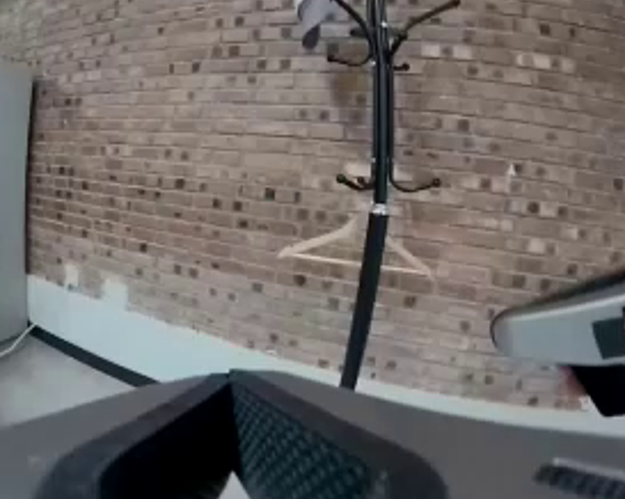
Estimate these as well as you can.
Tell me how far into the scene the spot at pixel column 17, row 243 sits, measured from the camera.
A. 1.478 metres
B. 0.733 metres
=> A
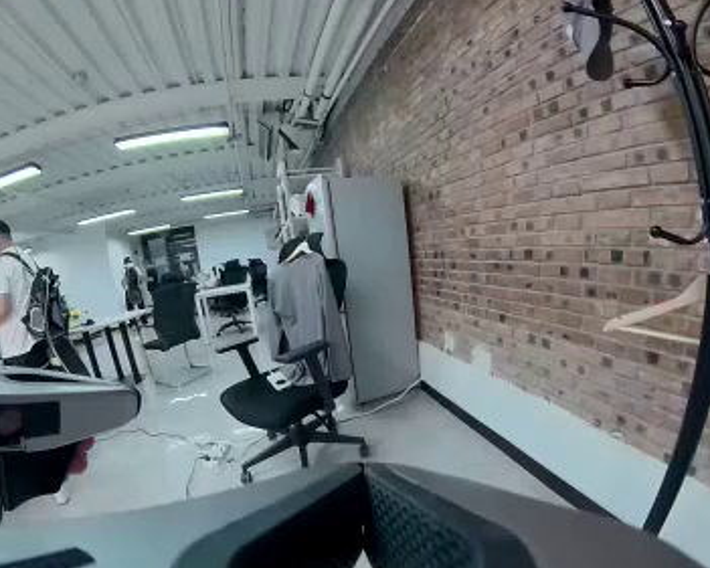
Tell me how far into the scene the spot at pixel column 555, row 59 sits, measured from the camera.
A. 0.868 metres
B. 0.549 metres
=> A
